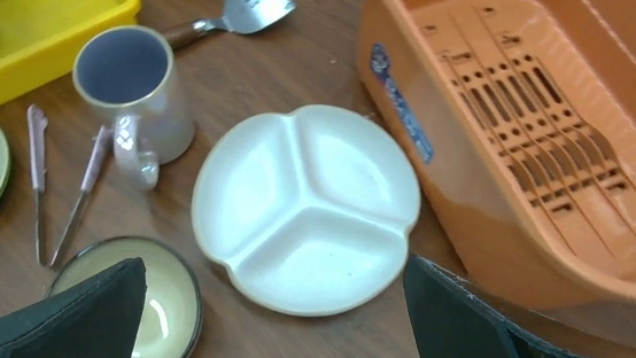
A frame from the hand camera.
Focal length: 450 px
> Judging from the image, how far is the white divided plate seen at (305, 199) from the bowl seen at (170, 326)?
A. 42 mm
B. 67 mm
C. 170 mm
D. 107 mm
C.
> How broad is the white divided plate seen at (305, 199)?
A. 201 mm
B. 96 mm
A.
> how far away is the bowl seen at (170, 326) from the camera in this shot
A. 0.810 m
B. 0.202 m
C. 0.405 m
C.
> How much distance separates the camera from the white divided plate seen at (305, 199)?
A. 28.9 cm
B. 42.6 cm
B.
